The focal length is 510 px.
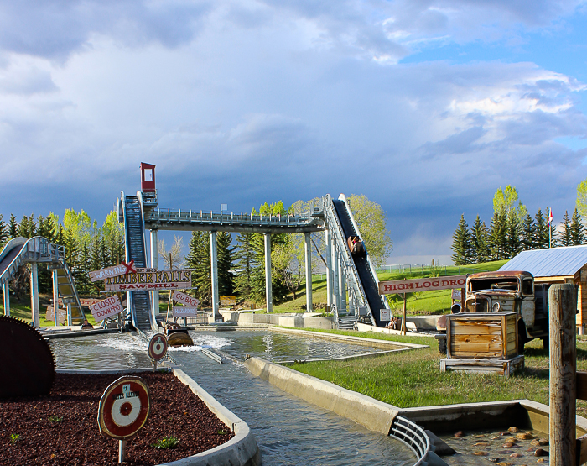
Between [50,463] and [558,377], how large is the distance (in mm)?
5775

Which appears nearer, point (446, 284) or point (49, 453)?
point (49, 453)

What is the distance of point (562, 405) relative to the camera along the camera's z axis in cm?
477

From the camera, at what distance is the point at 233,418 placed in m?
8.22

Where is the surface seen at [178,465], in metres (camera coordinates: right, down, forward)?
(-1.35, 2.72, 5.98)

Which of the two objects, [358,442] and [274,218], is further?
[274,218]

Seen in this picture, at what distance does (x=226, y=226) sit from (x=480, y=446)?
45670 millimetres

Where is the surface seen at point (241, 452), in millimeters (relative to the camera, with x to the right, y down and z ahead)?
(-696, 2954, 6887)

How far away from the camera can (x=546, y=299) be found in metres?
16.3

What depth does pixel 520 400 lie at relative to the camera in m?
9.33

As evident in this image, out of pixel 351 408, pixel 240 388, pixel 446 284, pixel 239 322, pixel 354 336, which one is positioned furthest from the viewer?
pixel 239 322

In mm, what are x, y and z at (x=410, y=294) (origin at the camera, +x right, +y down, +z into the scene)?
(12832, 6715, 55969)

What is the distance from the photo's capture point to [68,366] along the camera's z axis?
62.1ft

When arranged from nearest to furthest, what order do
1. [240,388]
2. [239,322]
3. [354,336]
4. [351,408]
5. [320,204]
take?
1. [351,408]
2. [240,388]
3. [354,336]
4. [239,322]
5. [320,204]

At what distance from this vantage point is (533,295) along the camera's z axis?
1561 centimetres

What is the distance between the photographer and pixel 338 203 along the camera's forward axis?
5019 centimetres

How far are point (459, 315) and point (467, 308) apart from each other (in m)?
2.55

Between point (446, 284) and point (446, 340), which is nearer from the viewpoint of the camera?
point (446, 340)

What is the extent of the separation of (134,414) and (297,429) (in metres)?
3.68

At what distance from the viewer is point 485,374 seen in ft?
40.3

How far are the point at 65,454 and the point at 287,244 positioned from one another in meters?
70.7

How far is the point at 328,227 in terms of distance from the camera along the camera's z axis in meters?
50.6

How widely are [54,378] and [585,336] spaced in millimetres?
20902
